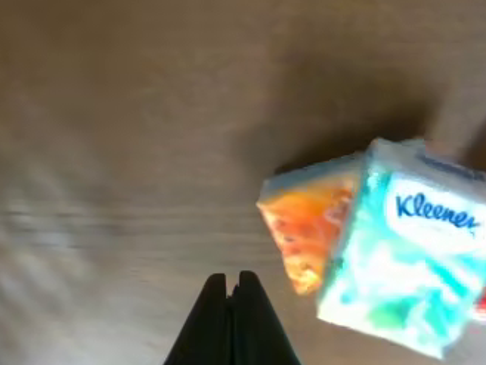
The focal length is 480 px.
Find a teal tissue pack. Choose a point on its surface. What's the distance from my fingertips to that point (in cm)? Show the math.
Where the fingertips would meet: at (233, 297), depth ≈ 9.5 cm
Teal tissue pack: at (435, 216), depth ≈ 16.5 cm
Ahead = object depth - fingertip depth = 16.5 - 9.5 = 7.0 cm
Right of the fingertips ≈ 6.9 cm
Down from the fingertips ≈ -0.3 cm
Total distance = sqrt(ahead^2 + right^2 + down^2) = sqrt(7.0^2 + 6.9^2 + (-0.3)^2) = 9.8 cm
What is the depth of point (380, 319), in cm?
18.7
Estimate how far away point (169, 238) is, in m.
0.260
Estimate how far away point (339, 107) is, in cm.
21.3
